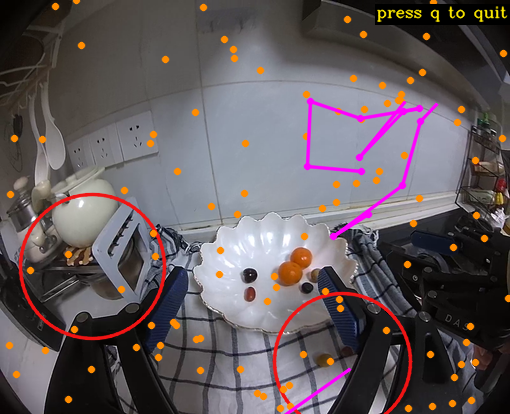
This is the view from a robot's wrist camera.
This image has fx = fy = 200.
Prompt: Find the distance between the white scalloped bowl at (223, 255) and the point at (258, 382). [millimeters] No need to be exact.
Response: approx. 254 mm

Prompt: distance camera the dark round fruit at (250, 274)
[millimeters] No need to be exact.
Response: approx. 356 mm

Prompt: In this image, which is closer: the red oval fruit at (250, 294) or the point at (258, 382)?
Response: the point at (258, 382)

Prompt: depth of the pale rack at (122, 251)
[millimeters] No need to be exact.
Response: approx. 299 mm

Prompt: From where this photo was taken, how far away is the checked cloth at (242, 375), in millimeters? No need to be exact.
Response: approx. 217 mm

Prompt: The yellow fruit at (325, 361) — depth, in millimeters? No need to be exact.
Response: approx. 212 mm

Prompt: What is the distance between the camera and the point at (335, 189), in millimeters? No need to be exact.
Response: approx. 459 mm

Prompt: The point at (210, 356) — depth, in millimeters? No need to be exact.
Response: approx. 245 mm

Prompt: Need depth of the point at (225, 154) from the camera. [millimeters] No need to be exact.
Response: approx. 384 mm

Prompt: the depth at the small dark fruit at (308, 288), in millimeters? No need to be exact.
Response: approx. 327 mm

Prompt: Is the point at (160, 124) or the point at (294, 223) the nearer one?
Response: the point at (160, 124)

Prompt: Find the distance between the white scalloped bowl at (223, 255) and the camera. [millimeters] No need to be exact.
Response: approx. 390 mm

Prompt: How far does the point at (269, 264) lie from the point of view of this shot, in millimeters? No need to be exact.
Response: approx. 403 mm

